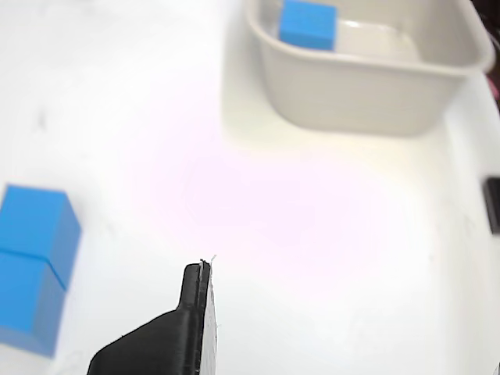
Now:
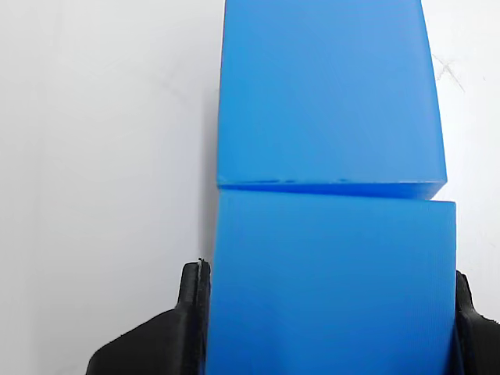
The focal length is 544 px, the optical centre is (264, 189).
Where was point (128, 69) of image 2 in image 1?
out of view
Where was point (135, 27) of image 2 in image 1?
[0, 192]
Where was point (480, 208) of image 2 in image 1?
[102, 284]
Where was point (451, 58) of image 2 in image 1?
[113, 220]
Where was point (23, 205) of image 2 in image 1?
out of view
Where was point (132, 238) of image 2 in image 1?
out of view
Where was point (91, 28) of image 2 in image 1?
out of view
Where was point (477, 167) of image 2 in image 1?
[106, 267]
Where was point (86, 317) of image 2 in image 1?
out of view
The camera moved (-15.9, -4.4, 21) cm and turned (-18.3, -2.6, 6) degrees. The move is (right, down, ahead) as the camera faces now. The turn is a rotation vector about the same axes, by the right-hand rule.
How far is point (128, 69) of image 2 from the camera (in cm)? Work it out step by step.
Same point in image 1: out of view, so can't triangulate
Depth: about 16.9 cm
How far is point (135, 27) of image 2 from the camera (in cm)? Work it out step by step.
Same point in image 1: (0, 192)
Lens distortion: too large to triangulate
Depth: about 17.4 cm
